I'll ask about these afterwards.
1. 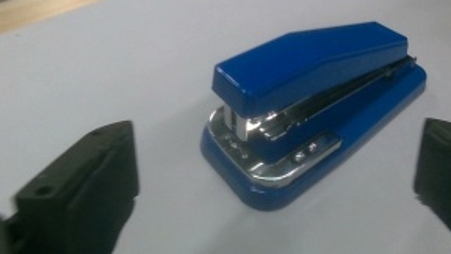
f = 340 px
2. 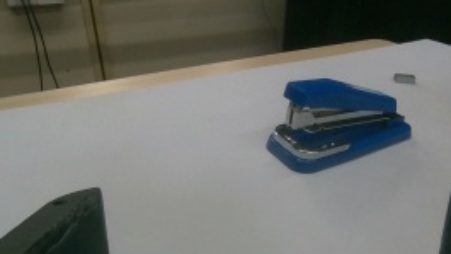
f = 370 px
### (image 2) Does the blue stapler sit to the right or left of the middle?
Right.

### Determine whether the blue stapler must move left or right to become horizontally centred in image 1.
Left.

